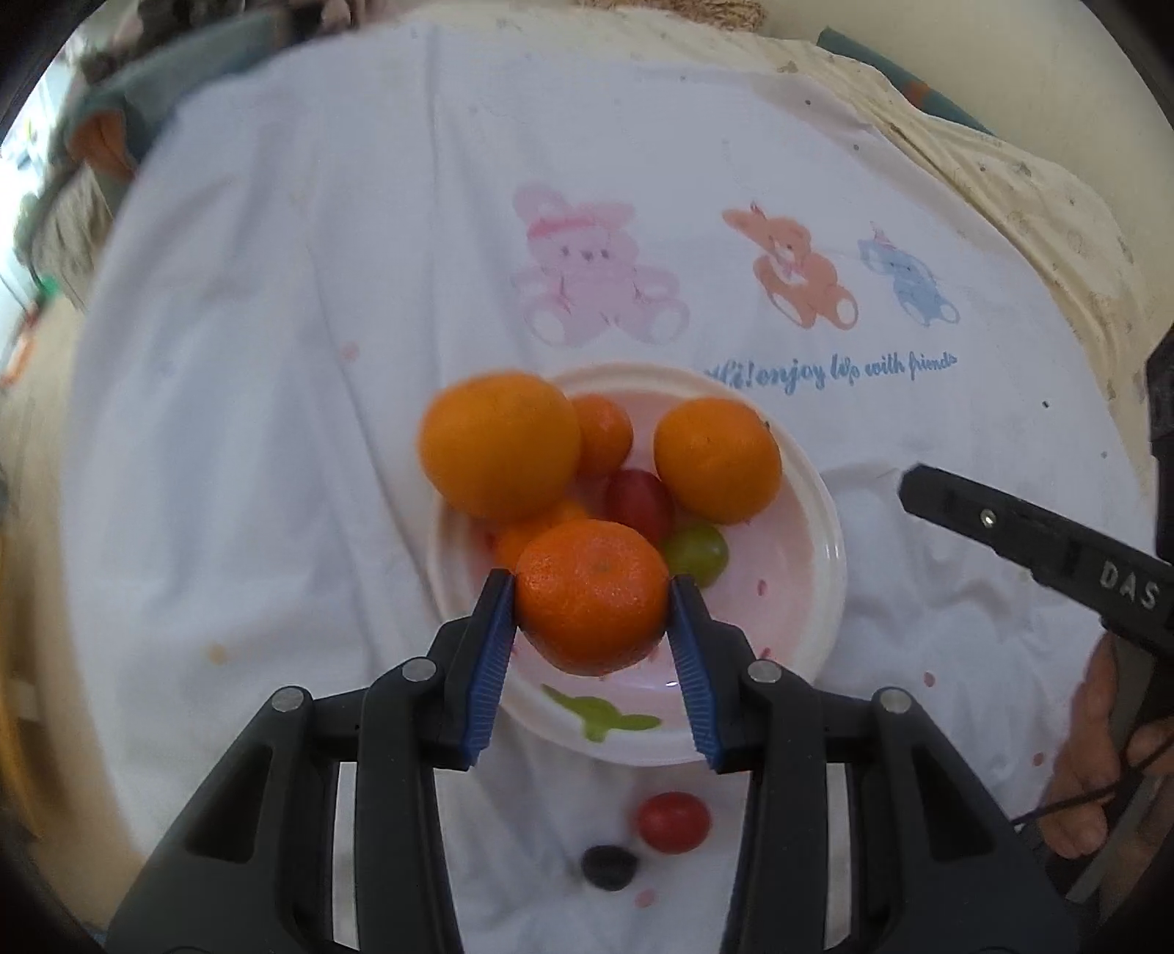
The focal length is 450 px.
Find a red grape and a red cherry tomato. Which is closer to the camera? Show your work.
Red grape: at (640, 503), depth ≈ 20.3 cm
Red cherry tomato: at (672, 821), depth ≈ 14.6 cm
Compare the depths: 14.6 < 20.3
Closer: red cherry tomato
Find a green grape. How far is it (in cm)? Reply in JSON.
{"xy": [695, 551], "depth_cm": 19.8}
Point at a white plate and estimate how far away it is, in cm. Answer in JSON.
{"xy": [821, 587], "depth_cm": 20.0}
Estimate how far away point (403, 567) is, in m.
0.181
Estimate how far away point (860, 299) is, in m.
0.313
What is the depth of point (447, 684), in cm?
7.3
